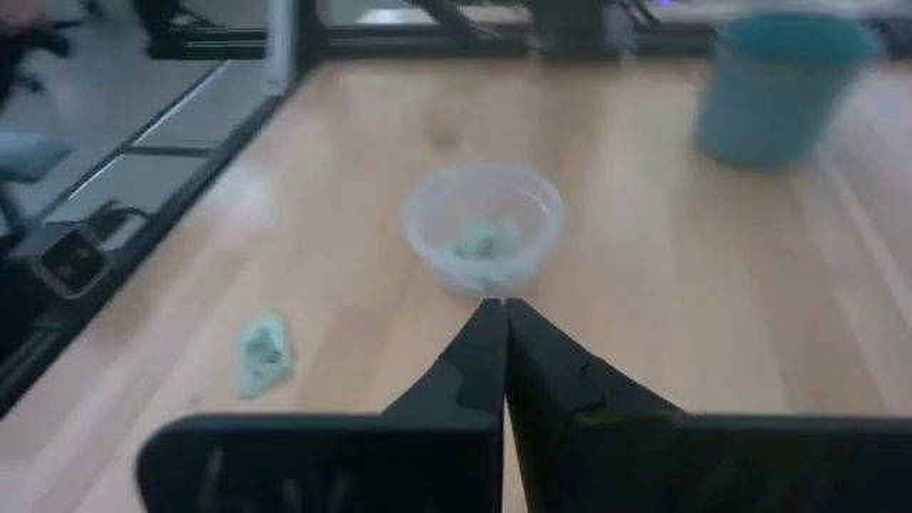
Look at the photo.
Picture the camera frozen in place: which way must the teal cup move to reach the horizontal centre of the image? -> left
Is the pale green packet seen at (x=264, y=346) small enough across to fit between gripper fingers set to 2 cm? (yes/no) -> no
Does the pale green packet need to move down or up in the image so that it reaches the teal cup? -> up
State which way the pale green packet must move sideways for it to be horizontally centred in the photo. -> right
